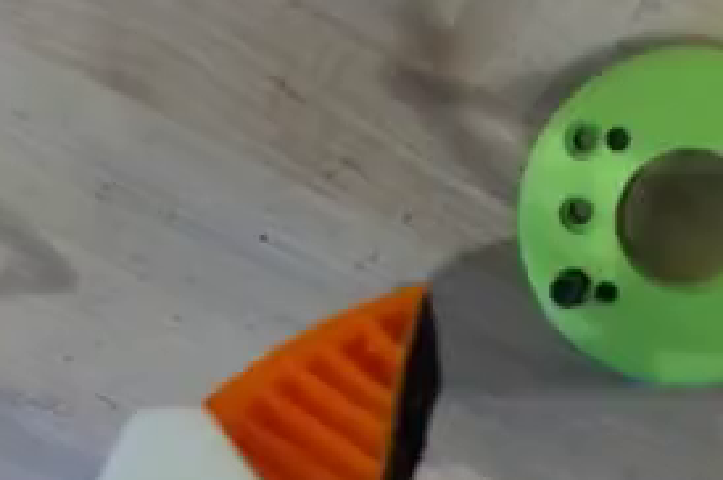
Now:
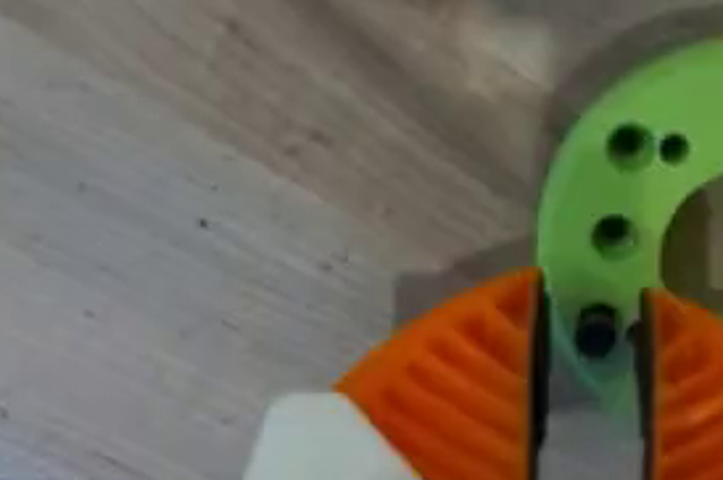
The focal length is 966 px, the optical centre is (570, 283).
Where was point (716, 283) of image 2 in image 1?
[666, 243]
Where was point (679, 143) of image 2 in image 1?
[621, 135]
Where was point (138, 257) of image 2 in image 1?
[214, 268]
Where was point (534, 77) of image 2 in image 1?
[512, 102]
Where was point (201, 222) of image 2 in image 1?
[262, 237]
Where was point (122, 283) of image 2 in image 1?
[202, 290]
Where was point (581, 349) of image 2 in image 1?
[559, 305]
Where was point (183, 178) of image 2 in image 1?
[246, 203]
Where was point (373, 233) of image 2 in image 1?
[393, 235]
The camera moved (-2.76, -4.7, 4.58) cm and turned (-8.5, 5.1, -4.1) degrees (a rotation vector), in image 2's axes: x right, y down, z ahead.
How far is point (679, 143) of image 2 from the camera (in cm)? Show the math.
Same point in image 1: (621, 135)
Lens distortion: small
With the camera's turn undone = (621, 135) rotated by (8.5, -5.1, 4.1) degrees = (551, -15)
Parallax in y = -15 - 143 = -158 px
Pixels from centre = -15 - 283 = -298 px
Depth = (focal length * move down - pixels from centre * move ahead) / parallax = (966 * (-4.7) - (-298) * 4.58) / (-158) = (-4540.2 - (-1364.84)) / (-158) = -3175.36 / (-158) = 20.1 cm
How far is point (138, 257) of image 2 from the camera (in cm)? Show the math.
Same point in image 1: (214, 268)
Lens distortion: small
With the camera's turn undone = (214, 268) rotated by (8.5, -5.1, 4.1) degrees = (113, 90)
Parallax in y = 90 - 257 = -167 px
Pixels from centre = 90 - 283 = -193 px
Depth = (focal length * move down - pixels from centre * move ahead) / parallax = (966 * (-4.7) - (-193) * 4.58) / (-167) = (-4540.2 - (-883.94)) / (-167) = -3656.26 / (-167) = 21.9 cm
